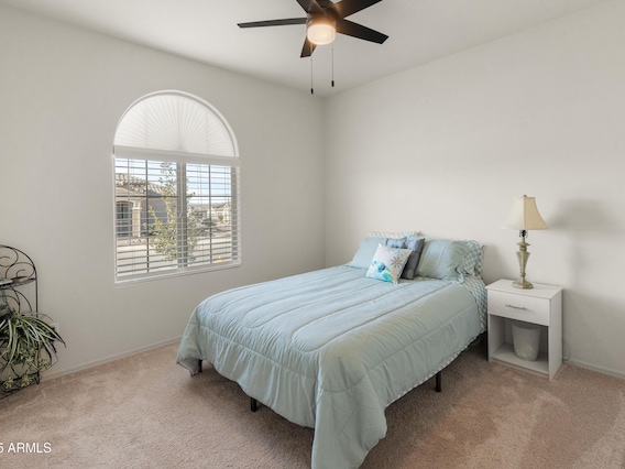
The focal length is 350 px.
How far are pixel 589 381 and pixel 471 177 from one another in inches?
70.6

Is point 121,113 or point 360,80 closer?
point 121,113

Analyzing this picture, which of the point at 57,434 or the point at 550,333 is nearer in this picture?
the point at 57,434

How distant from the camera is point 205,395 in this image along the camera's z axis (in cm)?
238

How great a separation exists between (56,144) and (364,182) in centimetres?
287

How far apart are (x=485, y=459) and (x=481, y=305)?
1272mm

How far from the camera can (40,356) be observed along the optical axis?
2560 mm

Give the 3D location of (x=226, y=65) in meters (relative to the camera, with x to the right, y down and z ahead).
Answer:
(-0.83, -1.64, 3.45)

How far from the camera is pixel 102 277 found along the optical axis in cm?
293

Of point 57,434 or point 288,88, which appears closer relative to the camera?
point 57,434

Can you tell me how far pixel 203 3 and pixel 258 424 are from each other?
2713 millimetres

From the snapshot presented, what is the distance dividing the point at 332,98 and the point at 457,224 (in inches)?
88.5

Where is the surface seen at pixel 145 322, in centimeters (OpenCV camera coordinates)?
(-147, 77, 317)

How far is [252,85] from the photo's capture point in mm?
3778

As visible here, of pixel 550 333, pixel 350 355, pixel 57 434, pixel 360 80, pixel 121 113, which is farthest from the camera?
pixel 360 80

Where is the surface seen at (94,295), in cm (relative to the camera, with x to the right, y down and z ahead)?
(-175, 49, 289)

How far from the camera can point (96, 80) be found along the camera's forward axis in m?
2.83

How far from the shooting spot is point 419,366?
6.59ft

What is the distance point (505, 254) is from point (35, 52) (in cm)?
394

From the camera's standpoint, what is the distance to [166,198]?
327 cm

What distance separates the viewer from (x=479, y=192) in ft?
10.2

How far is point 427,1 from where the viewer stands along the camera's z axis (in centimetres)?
237

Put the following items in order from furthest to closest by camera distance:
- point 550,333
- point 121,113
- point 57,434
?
1. point 121,113
2. point 550,333
3. point 57,434
